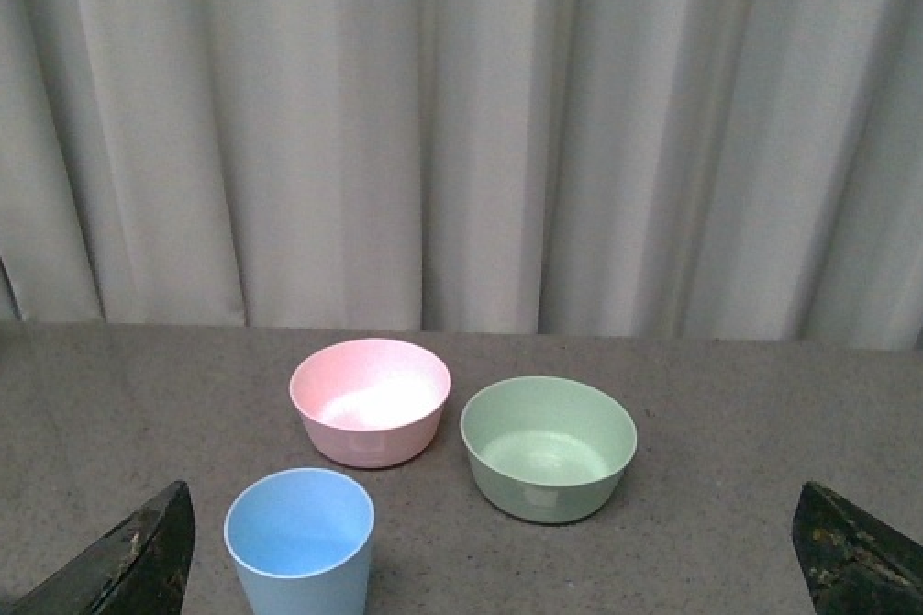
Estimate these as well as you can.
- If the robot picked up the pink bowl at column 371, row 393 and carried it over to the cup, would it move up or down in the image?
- Down
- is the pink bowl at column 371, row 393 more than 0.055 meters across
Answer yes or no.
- Yes
